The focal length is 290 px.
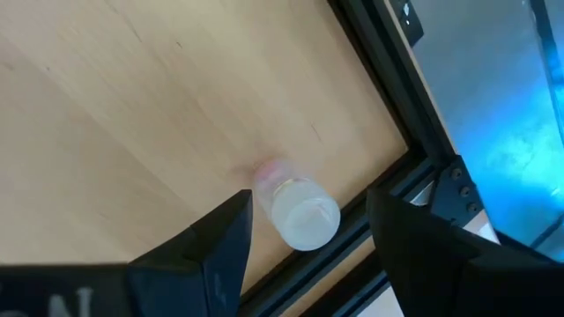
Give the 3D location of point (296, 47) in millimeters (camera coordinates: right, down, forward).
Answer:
(10, -68, 175)

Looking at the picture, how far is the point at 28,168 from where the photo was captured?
0.484ft

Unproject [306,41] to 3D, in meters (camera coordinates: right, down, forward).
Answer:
(0.016, -0.072, 0.176)

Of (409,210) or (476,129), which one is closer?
(409,210)

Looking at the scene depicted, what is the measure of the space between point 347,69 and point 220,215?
14.3 centimetres

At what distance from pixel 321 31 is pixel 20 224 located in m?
0.202

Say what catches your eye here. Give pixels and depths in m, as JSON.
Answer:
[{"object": "pinkish bottle", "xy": [295, 211], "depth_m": 0.138}]

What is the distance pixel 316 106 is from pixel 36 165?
16.1 cm

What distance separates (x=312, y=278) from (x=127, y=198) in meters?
0.133

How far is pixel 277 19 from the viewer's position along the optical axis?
0.167 m

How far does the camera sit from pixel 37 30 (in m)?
0.134

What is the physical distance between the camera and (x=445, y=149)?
0.678ft

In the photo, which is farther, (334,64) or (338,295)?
(338,295)

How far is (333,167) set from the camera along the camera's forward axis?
20.5cm

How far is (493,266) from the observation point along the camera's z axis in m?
0.058

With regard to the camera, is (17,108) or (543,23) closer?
(17,108)

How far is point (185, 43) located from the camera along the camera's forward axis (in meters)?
0.155

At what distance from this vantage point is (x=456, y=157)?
0.209 meters
